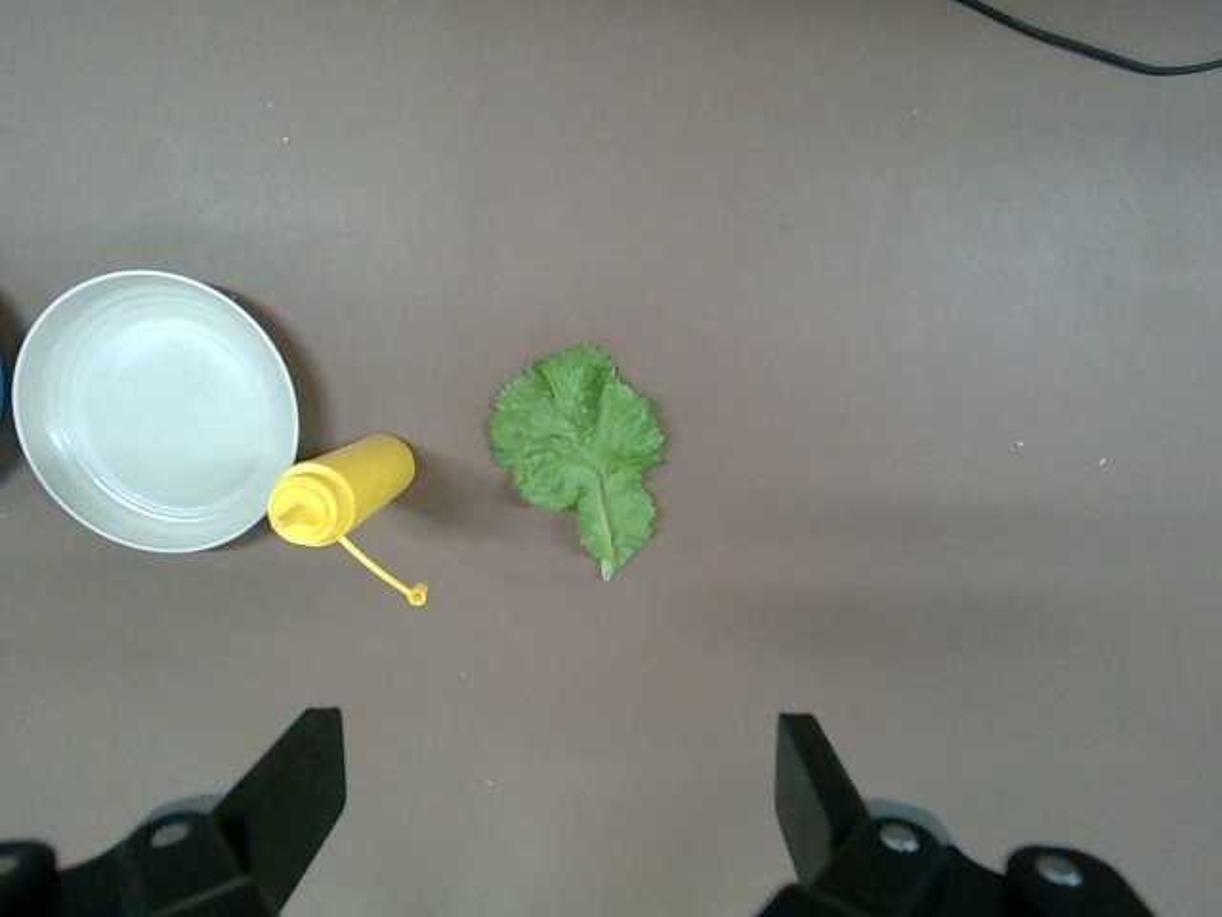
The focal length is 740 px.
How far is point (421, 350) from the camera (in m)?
0.532
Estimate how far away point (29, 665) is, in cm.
57.4
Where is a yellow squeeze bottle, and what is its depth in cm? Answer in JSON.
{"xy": [333, 491], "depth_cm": 40.1}
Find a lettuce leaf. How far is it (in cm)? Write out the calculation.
Pixel: (575, 434)
Endpoints: (517, 379), (654, 515)
Span in pixels = √((654 - 517)² + (515 - 379)²) = 193 px
Physical span ≈ 14.0 cm
Distance = focal length × physical span / span in pixels = 740 × 14.0 / 193 = 53.7 cm
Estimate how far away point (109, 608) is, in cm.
56.6
